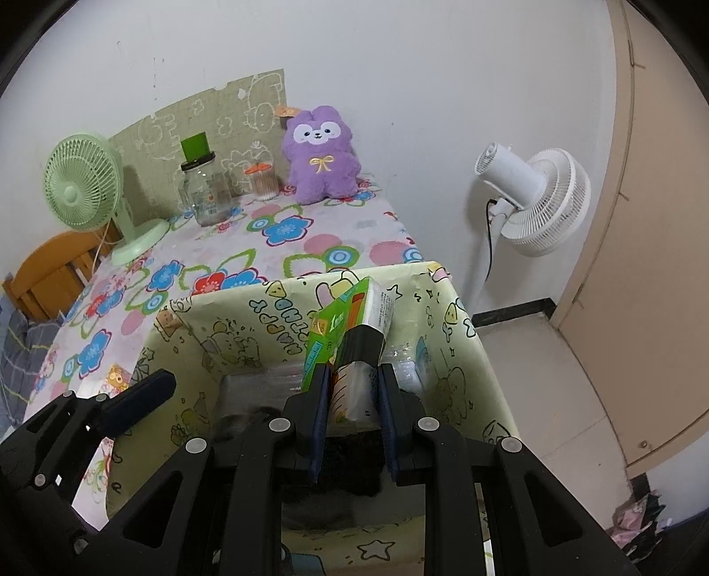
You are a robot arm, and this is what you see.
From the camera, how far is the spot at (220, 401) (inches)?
Its depth is about 7.8 inches.
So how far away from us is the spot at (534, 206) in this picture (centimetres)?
Around 48.1 centimetres.
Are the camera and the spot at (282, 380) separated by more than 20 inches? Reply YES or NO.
NO
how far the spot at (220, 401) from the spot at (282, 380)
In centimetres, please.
Best guess: 6.0 centimetres.
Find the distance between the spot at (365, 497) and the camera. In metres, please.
Approximately 0.143 metres.
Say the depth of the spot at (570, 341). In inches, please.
That's 38.1 inches.
